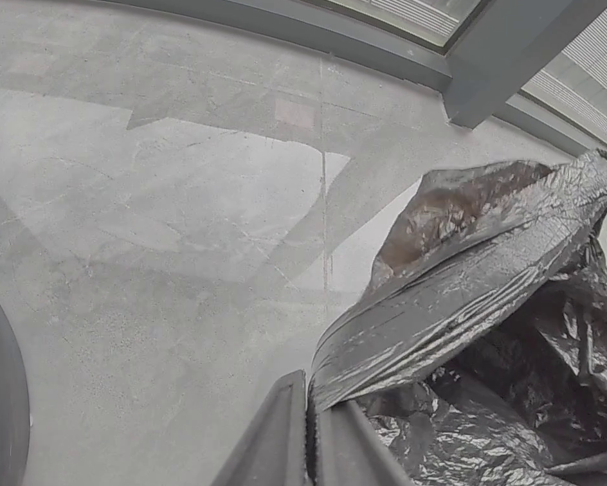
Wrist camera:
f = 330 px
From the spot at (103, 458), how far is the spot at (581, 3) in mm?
about 776 millimetres
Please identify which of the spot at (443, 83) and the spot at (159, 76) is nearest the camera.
the spot at (159, 76)
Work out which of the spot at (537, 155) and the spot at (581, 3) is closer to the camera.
the spot at (581, 3)
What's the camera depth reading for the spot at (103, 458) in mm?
about 242 millimetres
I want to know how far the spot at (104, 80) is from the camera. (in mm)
about 358 millimetres
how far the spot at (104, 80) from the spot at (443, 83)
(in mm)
about 586 millimetres
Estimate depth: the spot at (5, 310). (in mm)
about 247 millimetres
